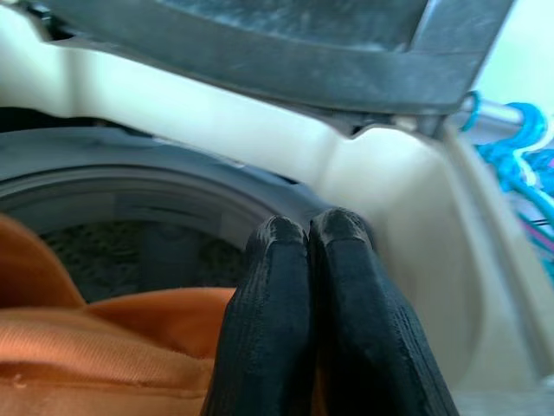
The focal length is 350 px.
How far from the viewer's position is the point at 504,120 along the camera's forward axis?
35.0 cm

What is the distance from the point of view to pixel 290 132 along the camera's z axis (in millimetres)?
337

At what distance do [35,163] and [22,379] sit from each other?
0.344m

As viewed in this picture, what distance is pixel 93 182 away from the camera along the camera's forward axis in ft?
1.264

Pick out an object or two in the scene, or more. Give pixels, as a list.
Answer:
- drum (121, 222)

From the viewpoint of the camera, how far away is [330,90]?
30.6 cm

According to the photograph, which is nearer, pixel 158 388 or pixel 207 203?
pixel 158 388

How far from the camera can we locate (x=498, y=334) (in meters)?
0.156

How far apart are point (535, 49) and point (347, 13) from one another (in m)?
0.200

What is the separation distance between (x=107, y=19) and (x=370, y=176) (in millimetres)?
280

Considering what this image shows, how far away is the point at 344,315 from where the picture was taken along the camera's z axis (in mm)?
58

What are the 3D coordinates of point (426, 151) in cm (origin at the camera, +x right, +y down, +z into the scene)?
(12.2, -4.3, 28.8)

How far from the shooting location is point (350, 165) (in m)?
0.327

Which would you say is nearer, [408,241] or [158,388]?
[158,388]

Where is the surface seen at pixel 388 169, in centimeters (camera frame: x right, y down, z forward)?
(9.8, -3.0, 30.9)

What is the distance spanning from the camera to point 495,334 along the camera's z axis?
0.156 meters

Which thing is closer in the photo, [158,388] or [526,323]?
[158,388]

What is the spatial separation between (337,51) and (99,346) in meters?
0.284
